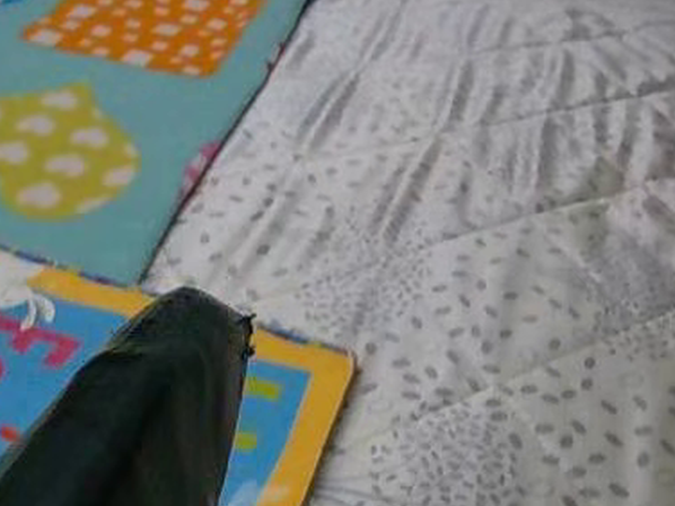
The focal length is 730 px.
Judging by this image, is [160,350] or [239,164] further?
[239,164]

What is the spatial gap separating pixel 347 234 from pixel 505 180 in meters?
0.115

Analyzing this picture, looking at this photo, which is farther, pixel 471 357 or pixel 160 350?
pixel 471 357

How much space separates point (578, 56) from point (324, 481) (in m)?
0.448

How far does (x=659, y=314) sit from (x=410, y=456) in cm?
16.6

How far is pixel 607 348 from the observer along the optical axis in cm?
34.2

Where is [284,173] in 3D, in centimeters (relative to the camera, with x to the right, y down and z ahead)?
(-2.9, -4.5, 42.8)

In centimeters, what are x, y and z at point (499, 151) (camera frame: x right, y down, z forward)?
(10.5, -6.5, 46.7)

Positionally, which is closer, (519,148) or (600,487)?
(600,487)

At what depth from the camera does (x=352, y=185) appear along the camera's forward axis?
42.6cm

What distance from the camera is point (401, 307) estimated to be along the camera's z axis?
354 mm

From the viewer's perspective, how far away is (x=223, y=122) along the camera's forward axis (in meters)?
0.455

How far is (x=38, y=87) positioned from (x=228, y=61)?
0.117 meters

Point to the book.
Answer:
[51,390]

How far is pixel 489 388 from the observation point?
31.8cm

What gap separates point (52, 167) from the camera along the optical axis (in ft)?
1.339

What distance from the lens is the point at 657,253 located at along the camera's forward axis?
0.403m

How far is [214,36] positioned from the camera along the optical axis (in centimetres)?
53.7
